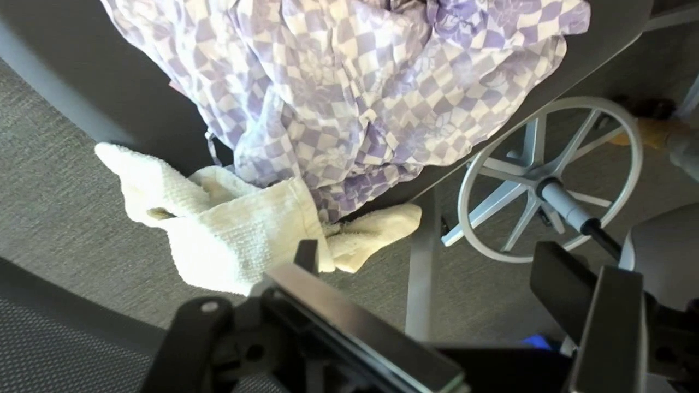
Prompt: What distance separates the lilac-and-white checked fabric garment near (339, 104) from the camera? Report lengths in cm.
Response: About 33.0 cm from the camera.

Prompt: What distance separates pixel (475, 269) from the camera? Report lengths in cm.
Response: About 158.2 cm from the camera.

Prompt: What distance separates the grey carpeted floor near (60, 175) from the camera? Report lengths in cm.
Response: About 115.5 cm from the camera.

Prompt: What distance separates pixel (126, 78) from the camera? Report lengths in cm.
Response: About 33.4 cm from the camera.

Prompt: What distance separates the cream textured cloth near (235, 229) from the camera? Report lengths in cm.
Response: About 34.0 cm from the camera.

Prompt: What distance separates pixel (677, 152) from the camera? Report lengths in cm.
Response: About 120.6 cm from the camera.

